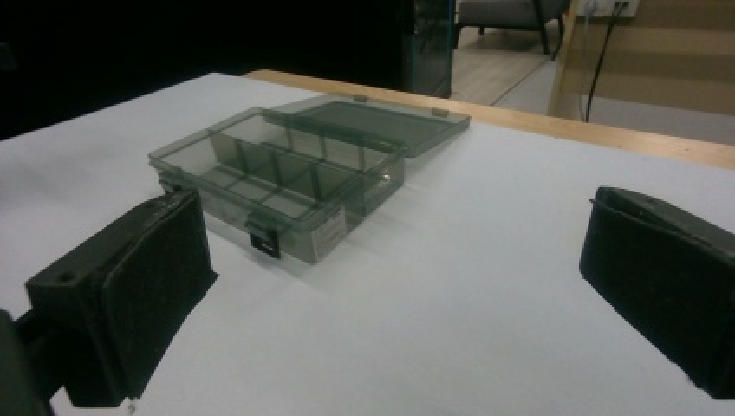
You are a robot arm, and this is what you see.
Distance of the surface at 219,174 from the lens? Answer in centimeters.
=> Roughly 38.5cm.
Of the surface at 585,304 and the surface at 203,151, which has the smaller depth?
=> The surface at 585,304.
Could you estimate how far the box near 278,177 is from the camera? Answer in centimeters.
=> Roughly 34.7cm.
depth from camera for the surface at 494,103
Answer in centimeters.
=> Roughly 224.3cm.
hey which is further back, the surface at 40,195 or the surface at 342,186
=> The surface at 40,195.
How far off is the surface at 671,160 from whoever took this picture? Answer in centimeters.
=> Roughly 33.7cm.
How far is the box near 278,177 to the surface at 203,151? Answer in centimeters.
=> Roughly 9.3cm.
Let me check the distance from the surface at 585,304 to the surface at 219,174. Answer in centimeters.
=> Roughly 33.6cm.
